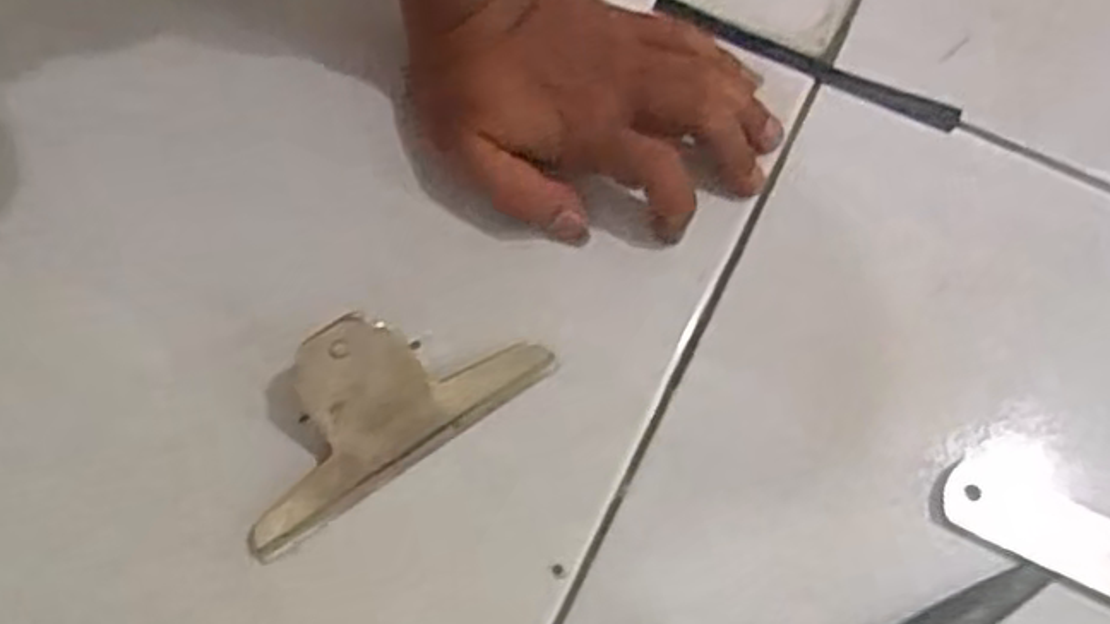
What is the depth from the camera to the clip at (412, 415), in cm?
43.0
